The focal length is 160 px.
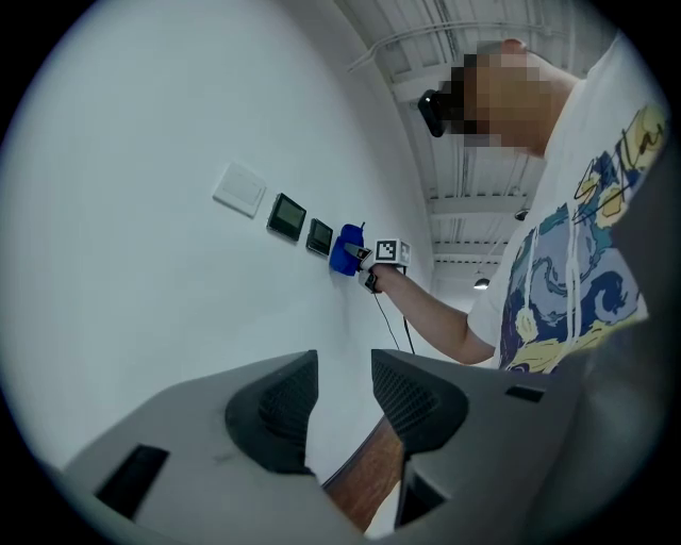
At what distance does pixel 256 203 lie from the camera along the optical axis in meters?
0.292

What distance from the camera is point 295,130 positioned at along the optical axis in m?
0.347

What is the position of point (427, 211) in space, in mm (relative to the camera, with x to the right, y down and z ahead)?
(1413, -999, 2383)

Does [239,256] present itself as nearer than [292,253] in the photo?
Yes

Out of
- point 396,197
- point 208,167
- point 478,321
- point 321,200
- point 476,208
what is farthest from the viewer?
point 476,208

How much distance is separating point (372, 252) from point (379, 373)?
0.354m

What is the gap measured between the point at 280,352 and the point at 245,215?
0.317 m

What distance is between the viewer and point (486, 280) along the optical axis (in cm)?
328.2

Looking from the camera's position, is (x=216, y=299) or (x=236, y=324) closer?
(x=216, y=299)

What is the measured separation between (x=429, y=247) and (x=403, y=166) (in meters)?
2.154

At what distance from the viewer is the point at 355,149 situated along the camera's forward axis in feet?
2.017

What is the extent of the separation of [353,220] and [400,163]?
1.129 meters

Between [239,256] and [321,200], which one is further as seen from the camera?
[321,200]

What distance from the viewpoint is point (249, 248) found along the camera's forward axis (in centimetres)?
29.2

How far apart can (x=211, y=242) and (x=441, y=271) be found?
578.1cm

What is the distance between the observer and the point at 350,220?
1.955 feet

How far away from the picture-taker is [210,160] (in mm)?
205

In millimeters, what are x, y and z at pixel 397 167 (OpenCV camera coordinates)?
(461, -863, 1156)

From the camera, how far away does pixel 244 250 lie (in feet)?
0.927

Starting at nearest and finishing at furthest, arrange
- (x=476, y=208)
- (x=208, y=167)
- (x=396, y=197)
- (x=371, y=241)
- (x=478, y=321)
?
1. (x=208, y=167)
2. (x=478, y=321)
3. (x=371, y=241)
4. (x=396, y=197)
5. (x=476, y=208)

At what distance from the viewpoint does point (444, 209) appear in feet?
7.323

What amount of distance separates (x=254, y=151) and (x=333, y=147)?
0.326 metres

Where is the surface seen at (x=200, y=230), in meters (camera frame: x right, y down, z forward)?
(-0.236, -0.069, 0.214)
